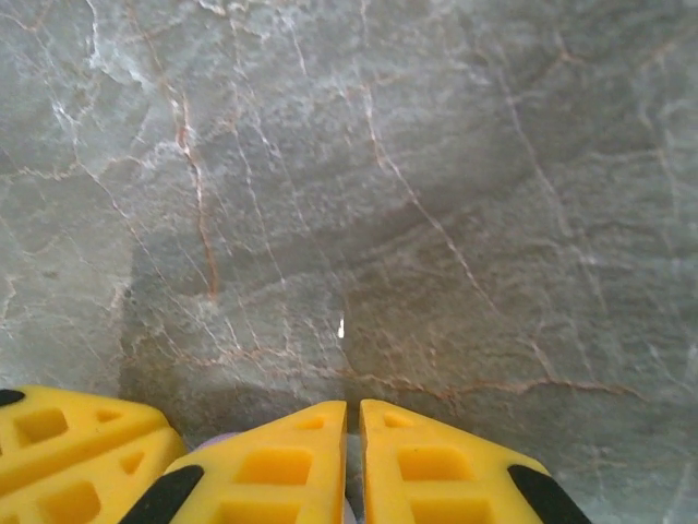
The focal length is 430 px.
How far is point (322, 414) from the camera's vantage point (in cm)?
8.1

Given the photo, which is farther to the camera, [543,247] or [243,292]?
[243,292]

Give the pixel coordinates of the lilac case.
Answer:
(218, 440)

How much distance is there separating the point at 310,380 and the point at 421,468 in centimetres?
3.3

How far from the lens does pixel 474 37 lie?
0.058 meters

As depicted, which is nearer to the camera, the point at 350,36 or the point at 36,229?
the point at 350,36

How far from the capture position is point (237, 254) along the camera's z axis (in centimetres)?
8.9

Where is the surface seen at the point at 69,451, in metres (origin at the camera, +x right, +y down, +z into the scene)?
(-0.066, 0.045, 0.098)

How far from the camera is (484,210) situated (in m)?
0.066

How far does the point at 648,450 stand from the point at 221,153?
9.1 cm

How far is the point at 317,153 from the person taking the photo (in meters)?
0.073

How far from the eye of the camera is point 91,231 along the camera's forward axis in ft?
0.340

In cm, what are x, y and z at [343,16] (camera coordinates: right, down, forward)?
(-0.2, -3.6, 6.3)

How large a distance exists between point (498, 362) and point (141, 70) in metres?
0.086

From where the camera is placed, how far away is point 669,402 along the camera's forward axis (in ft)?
0.219

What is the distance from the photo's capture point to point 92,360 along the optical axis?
12.6 cm

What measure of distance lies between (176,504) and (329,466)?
0.070ft

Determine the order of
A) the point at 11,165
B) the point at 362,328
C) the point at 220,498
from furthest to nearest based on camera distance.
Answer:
1. the point at 11,165
2. the point at 362,328
3. the point at 220,498
